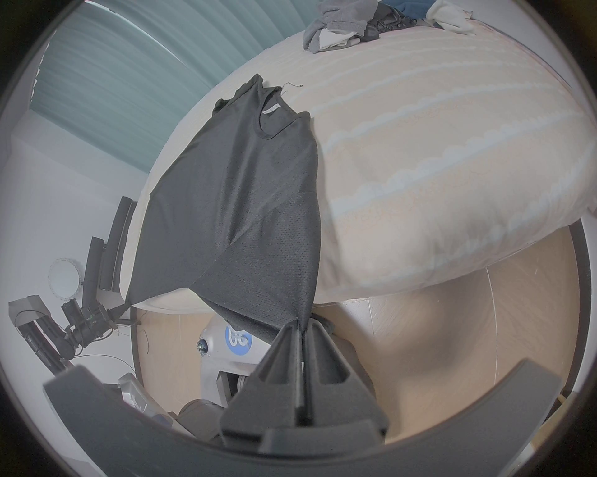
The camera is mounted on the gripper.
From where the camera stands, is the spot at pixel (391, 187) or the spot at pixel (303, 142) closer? It looks like the spot at pixel (391, 187) is nearer.
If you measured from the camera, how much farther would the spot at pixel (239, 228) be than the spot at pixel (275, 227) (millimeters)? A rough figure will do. Approximately 34mm.
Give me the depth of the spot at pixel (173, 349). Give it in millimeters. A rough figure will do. 865mm or so.
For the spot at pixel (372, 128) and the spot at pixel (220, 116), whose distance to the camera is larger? The spot at pixel (220, 116).
